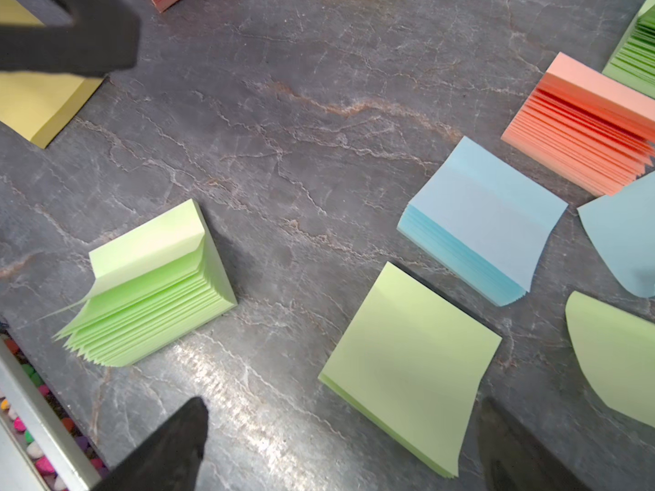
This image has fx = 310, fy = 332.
### If this photo were rotated 180 degrees, which side would the thin light blue page at [483, 201] be on, right or left?
left

### Which image half, right or left, should the arm drop a lid in so it shares a side with the thin light blue page at [483, 201]?
right

